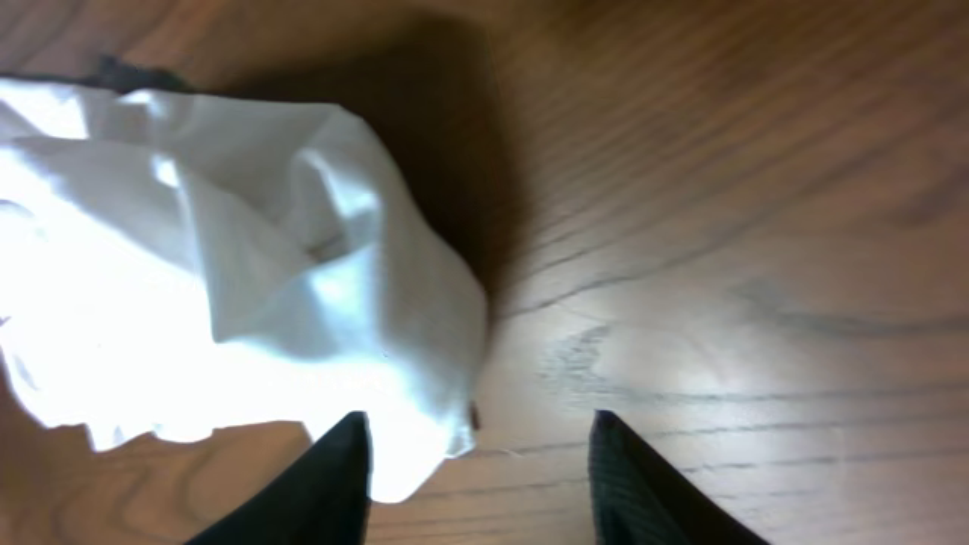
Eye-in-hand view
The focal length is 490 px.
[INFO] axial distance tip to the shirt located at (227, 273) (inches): 2.2
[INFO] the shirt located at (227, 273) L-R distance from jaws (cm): left: 7.3
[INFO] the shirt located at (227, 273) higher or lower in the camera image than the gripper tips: higher
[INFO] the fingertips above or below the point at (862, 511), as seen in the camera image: above
